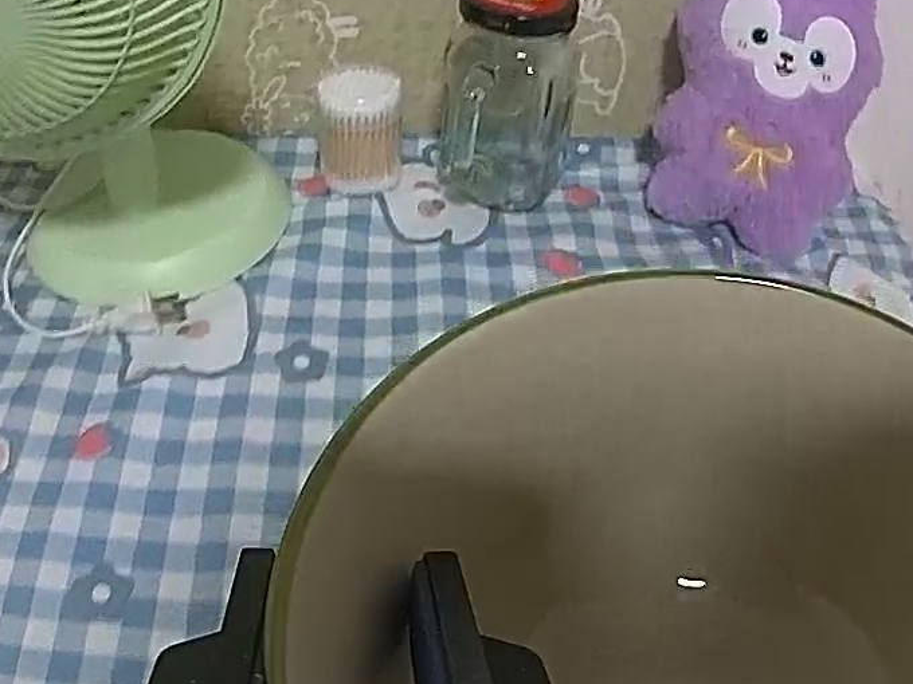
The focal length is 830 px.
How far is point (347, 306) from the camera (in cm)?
46.6
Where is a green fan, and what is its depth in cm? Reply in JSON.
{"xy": [12, 27], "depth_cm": 30.1}
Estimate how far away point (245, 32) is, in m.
0.536
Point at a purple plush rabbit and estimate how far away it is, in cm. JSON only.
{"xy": [764, 94], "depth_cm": 43.8}
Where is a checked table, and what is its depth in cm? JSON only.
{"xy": [66, 443], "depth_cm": 40.1}
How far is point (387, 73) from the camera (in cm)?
51.5
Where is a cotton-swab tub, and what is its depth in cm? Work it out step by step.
Pixel: (361, 128)
Endpoints: (359, 67), (359, 189)
Size in pixels = 189 - 67 = 122 px
Actual size: about 8.1 cm
Depth = focal length * actual size / size in pixels = 830 * 8.1 / 122 = 55.1 cm
